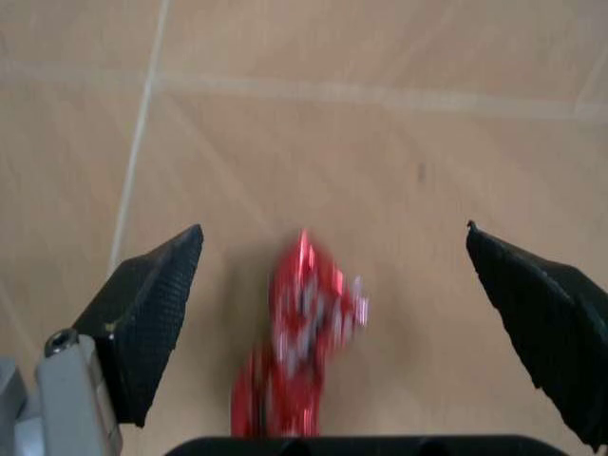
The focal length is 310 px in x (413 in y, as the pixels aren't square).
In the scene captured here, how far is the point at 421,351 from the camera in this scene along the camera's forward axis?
0.203m

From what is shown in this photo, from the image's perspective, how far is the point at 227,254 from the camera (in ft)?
0.690

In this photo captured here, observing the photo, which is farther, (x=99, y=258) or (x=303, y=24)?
(x=303, y=24)

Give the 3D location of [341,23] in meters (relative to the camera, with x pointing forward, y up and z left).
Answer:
(0.297, 0.152, -0.039)

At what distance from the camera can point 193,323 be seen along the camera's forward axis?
19.5 centimetres

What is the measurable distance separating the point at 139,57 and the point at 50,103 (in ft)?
0.234

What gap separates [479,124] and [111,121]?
0.309 m

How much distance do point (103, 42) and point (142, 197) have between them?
12.6cm

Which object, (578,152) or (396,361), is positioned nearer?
(396,361)

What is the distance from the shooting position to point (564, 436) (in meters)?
0.194

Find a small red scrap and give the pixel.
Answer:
(299, 342)

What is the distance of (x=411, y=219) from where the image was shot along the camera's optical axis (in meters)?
0.233

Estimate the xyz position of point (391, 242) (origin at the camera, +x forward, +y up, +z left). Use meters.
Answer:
(0.225, -0.007, -0.067)

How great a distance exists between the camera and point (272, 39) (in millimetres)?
280

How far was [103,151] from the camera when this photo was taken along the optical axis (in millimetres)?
226

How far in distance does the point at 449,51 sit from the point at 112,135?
30.9 centimetres

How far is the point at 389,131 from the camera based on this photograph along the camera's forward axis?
0.848 ft
